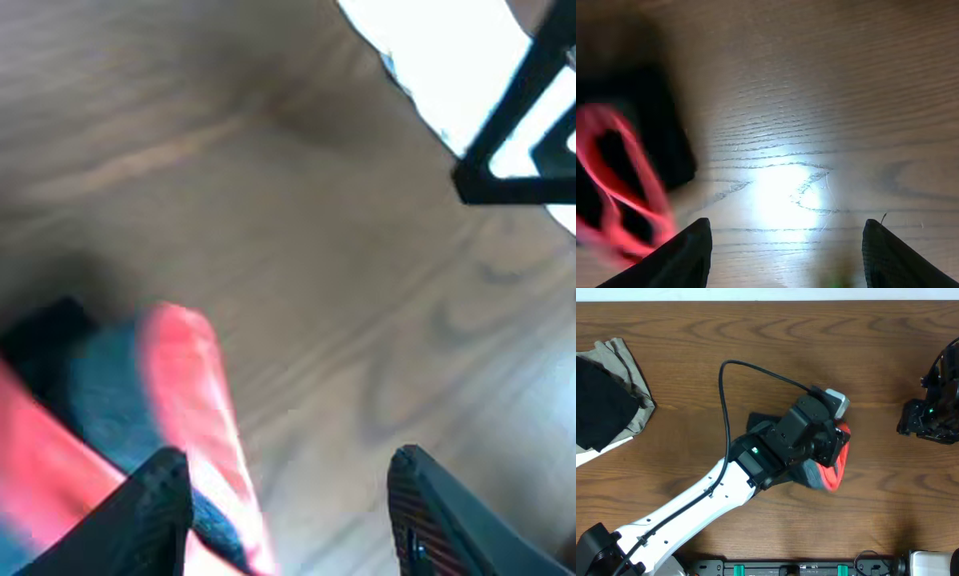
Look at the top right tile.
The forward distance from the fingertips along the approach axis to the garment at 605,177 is 137 mm.
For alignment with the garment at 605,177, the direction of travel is left.
